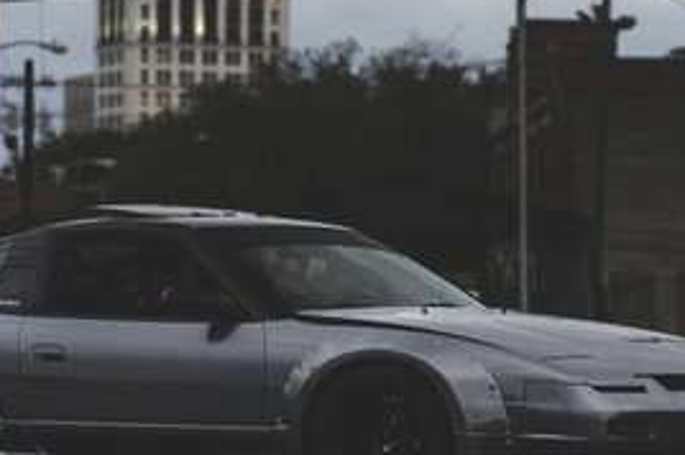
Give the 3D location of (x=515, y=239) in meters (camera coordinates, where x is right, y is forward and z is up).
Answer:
(4.16, 70.02, -0.28)

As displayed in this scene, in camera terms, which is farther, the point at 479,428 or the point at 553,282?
the point at 553,282

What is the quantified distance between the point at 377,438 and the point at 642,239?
68.2 metres

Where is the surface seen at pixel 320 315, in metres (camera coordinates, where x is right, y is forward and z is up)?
(-0.09, 12.30, -0.37)

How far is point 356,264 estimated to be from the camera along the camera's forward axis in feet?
42.7

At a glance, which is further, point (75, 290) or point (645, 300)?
point (645, 300)

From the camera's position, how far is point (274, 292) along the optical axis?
41.1ft

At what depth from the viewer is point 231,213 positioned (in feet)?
43.9

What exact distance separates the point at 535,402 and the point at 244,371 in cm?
138

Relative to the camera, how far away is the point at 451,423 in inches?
462

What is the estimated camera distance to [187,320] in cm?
1261

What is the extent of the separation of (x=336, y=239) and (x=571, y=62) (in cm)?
6711

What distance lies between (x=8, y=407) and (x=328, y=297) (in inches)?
61.0

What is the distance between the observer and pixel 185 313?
12613 mm

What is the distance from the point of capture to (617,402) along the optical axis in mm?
11639

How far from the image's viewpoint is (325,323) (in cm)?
1225

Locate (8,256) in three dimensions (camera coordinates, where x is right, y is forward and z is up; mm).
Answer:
(-1530, 13318, -135)

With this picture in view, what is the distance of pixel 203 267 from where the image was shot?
12767 mm

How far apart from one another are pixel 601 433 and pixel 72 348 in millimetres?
2598

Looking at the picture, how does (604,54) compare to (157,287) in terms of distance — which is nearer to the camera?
(157,287)

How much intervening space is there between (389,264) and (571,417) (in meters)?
1.88
